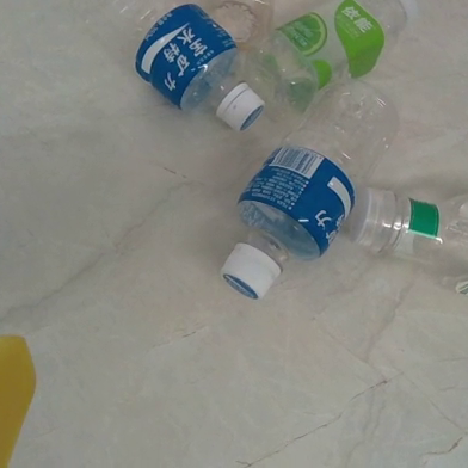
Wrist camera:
Input: lateral delta fingertips to the blue-labelled bottle at pixel (176, 47)
Use a full sentence.
Output: The left-right offset of the blue-labelled bottle at pixel (176, 47) with respect to the end effector is 2.3 inches left.
Input: How far forward must the end effector still travel before its fingertips draw even with the blue-labelled bottle at pixel (176, 47)? Use a full sentence.
Output: For the fingertips to be even with the blue-labelled bottle at pixel (176, 47), the arm must advance 10.1 inches.
